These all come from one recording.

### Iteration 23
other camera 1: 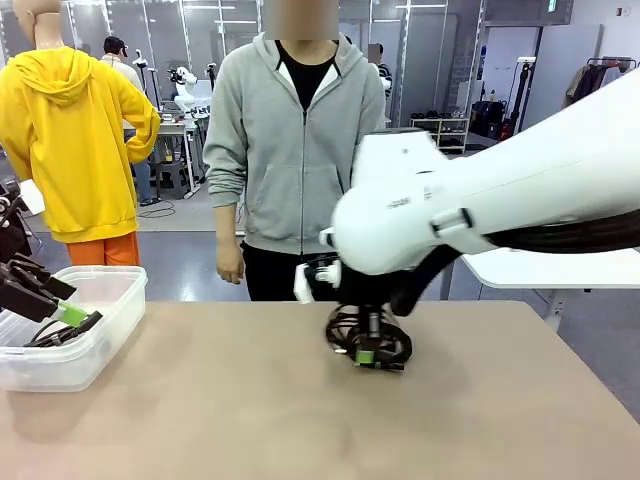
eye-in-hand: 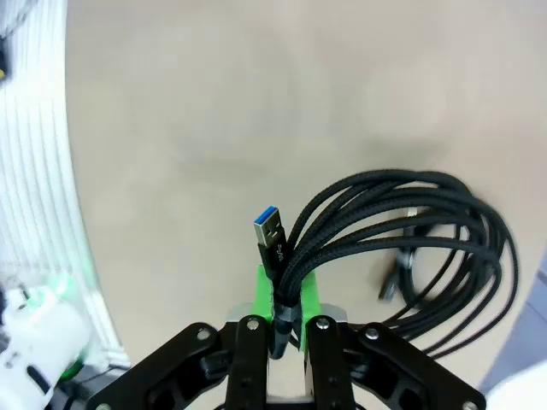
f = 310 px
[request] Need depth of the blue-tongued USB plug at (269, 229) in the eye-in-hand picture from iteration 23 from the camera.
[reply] I'd estimate 0.121 m.

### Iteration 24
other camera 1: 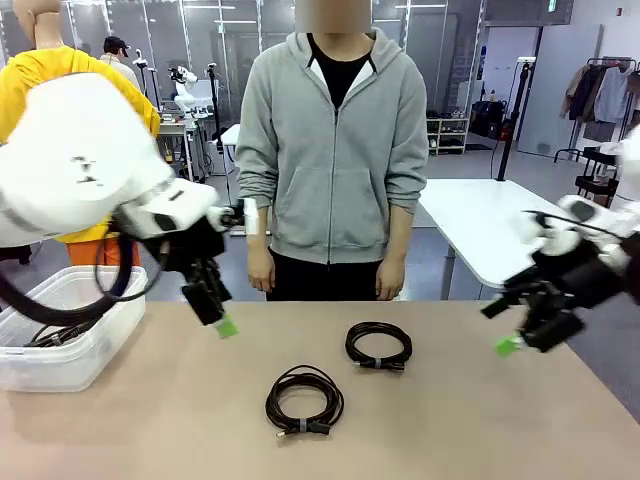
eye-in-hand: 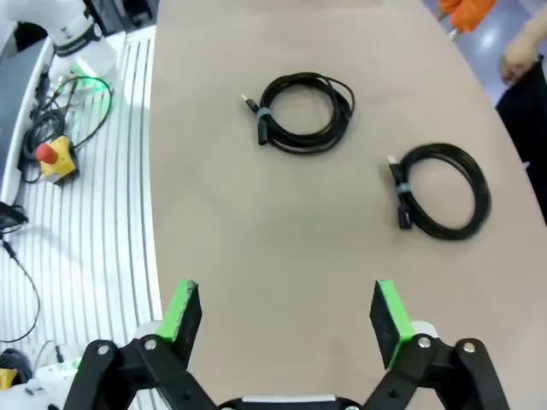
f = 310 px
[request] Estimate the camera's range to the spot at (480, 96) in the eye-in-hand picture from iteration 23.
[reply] Somewhere near 0.244 m.

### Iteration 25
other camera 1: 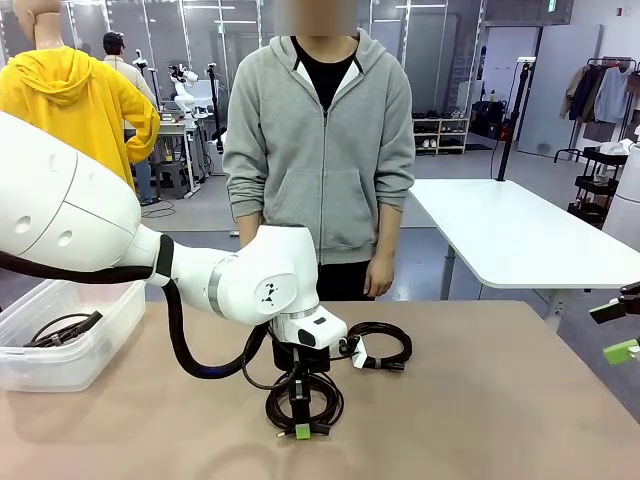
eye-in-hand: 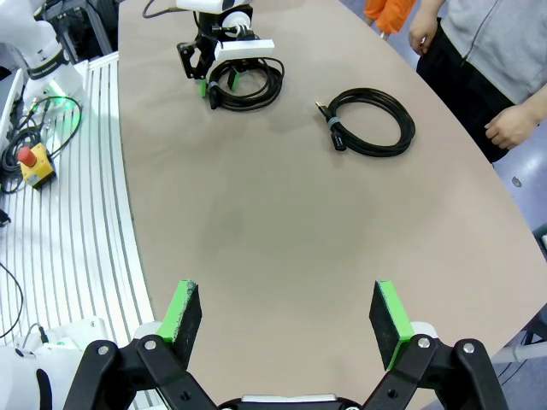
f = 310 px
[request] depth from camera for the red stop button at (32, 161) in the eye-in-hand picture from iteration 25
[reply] 0.550 m or so.
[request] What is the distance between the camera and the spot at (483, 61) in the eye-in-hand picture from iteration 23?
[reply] Roughly 0.230 m from the viewpoint.
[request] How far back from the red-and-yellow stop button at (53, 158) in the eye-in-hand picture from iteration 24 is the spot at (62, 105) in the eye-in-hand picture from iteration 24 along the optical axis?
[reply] It's 0.113 m farther away.
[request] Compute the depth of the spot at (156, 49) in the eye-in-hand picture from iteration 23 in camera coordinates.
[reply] I'd say 0.227 m.
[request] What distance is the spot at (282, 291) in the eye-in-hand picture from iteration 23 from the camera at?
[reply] Roughly 0.134 m.
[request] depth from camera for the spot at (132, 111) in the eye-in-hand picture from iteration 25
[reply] Roughly 0.505 m from the viewpoint.
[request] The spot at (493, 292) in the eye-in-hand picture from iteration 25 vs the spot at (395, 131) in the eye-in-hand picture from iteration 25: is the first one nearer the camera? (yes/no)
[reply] yes
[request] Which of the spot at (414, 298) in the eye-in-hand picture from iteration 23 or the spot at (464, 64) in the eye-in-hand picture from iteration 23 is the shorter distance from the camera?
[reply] The spot at (464, 64) in the eye-in-hand picture from iteration 23 is nearer.
